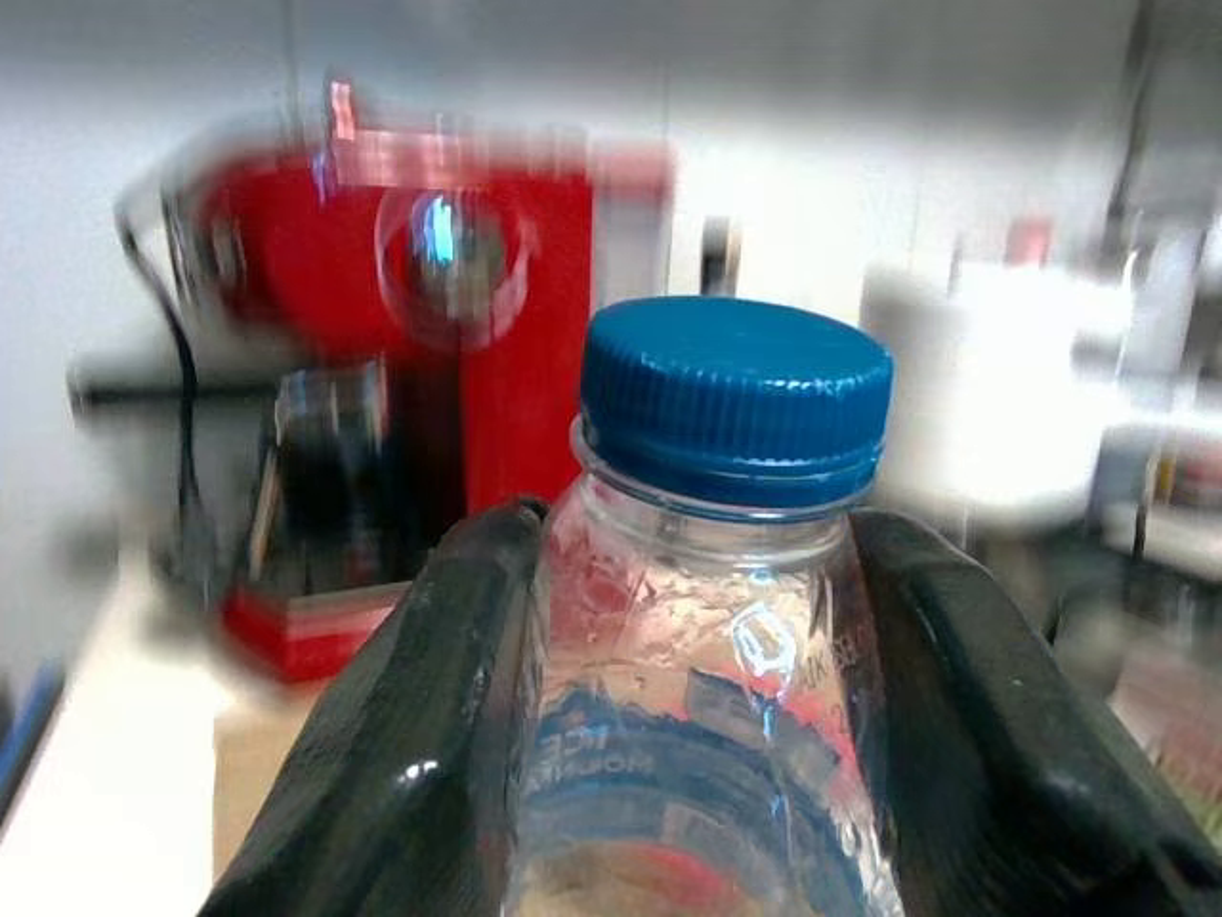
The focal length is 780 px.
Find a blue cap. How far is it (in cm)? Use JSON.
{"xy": [739, 402], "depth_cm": 6.7}
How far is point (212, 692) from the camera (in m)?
0.40
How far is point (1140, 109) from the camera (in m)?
0.87
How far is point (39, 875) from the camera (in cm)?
29.0
